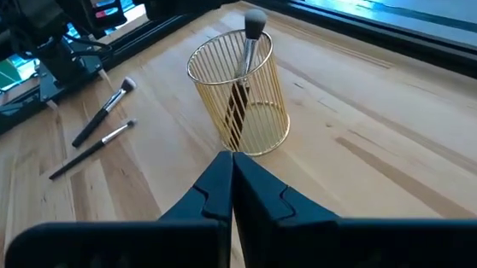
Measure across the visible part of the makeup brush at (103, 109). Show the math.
Real size ≈ 13.8 cm
Endpoints: (71, 144), (132, 80)
Size in the image = sqrt((132 - 71)^2 + (144 - 80)^2) = 88 px
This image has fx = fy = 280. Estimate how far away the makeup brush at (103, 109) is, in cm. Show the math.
Distance from the camera = focal length * real size / size in the image = 280 * 13.8 / 88 = 43.9 cm
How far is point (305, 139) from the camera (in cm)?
28.1
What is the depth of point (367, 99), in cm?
29.0
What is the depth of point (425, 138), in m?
0.240
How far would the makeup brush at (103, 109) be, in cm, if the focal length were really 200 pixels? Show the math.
Distance from the camera = focal length * real size / size in the image = 200 * 13.8 / 88 = 31.4 cm
